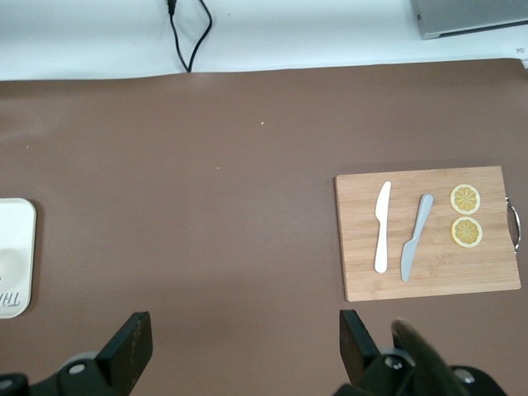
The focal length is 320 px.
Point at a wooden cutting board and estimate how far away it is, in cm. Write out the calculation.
Location: (446, 268)
Edge pixels: (341, 238), (507, 226)
Size in pixels = sqrt((507 - 341)^2 + (238 - 226)^2) = 166 px
Physical size: about 32.5 cm
Depth = focal length * physical size / size in pixels = 320 * 32.5 / 166 = 62.7 cm
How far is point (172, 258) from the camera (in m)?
0.602
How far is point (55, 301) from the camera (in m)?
0.589
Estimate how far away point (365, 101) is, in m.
0.650
